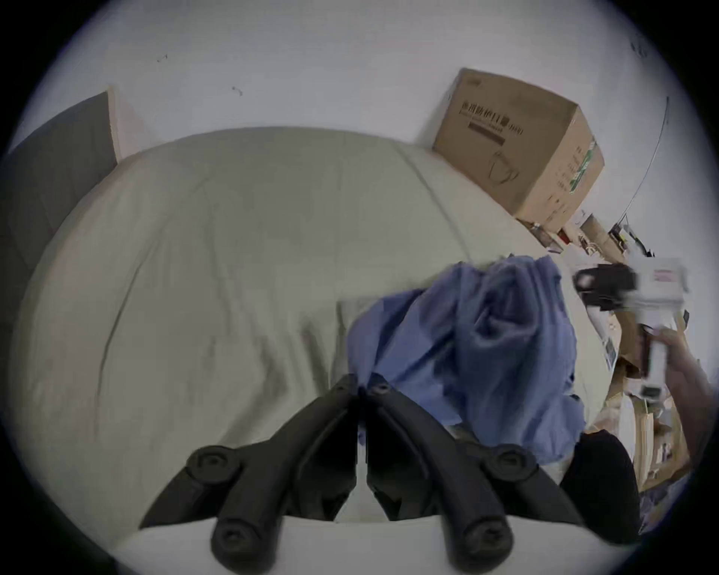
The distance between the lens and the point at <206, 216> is 24 cm.
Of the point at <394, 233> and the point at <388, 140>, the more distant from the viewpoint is the point at <388, 140>.
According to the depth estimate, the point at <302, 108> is 62 cm from the camera.
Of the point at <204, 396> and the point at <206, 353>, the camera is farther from the point at <206, 353>.
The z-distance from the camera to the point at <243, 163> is 37 cm.
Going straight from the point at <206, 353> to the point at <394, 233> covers 28 cm.
